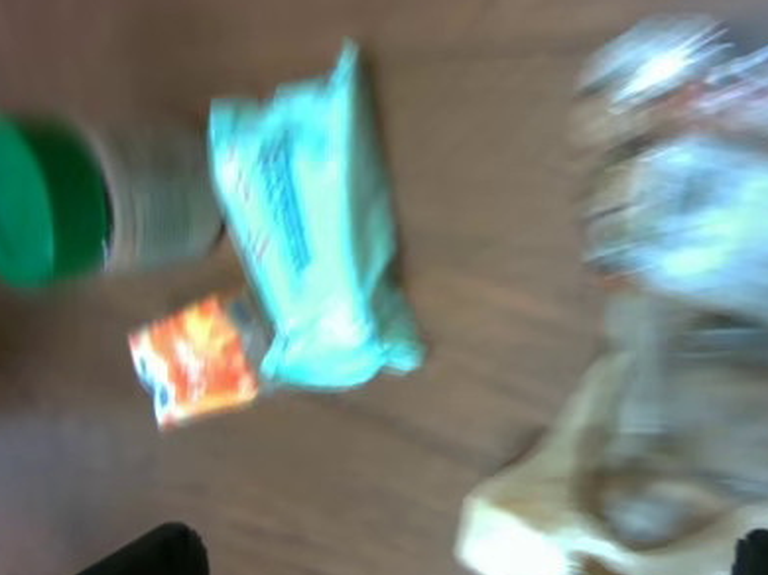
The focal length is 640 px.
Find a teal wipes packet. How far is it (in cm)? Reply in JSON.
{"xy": [296, 158], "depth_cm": 24.0}
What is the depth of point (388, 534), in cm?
30.5
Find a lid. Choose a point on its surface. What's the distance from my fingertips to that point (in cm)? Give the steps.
Where the fingertips would meet: at (471, 559), depth ≈ 9.5 cm
Lid: at (30, 186), depth ≈ 23.3 cm
Forward = object depth - fingertip depth = 23.3 - 9.5 = 13.8 cm
Right of the fingertips ≈ -16.2 cm
Down from the fingertips ≈ -8.6 cm
Straight-line distance = √(forward² + right² + down²) = √(13.8² + (-16.2)² + (-8.6)²) = 23.0 cm
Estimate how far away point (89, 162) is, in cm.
24.2
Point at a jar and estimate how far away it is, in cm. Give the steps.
Location: (87, 199)
Edge pixels: (74, 122), (99, 270)
Size in pixels = √((99 - 74)² + (270 - 122)²) = 150 px
Physical size ≈ 5.7 cm
Depth = focal length × physical size / size in pixels = 640 × 5.7 / 150 = 24.3 cm
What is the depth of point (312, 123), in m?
0.237
